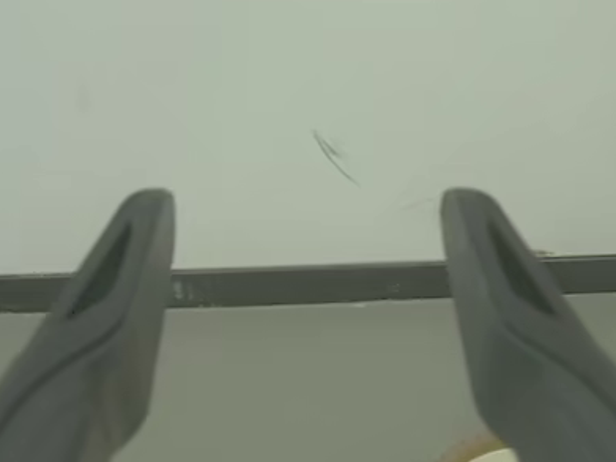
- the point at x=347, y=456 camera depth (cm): 62.5
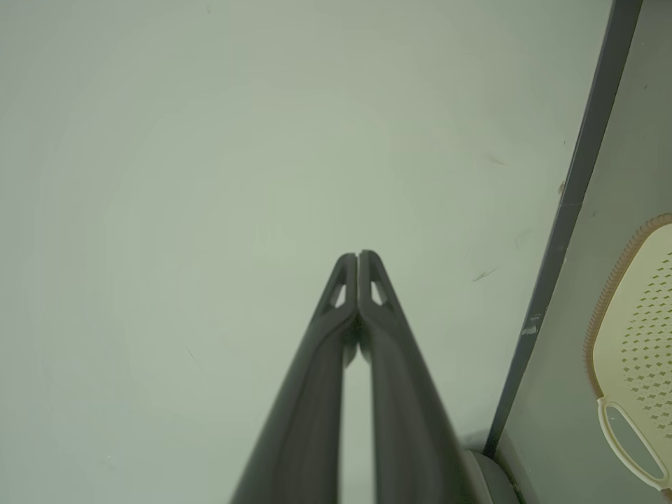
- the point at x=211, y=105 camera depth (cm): 47.1
